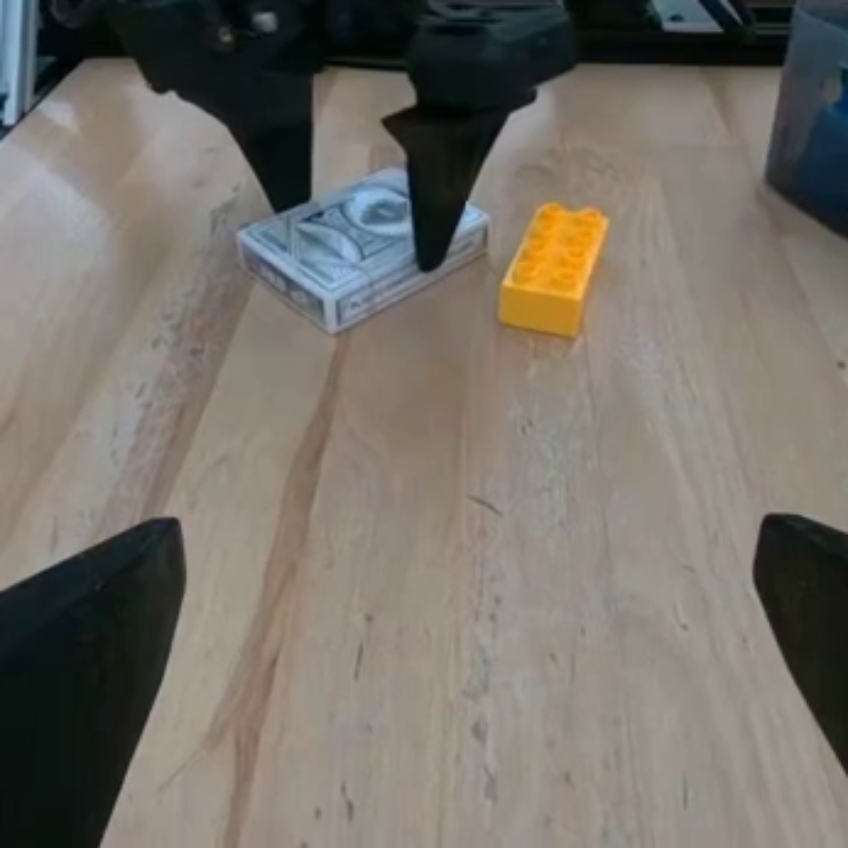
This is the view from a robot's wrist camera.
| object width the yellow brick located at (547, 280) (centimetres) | 3 |
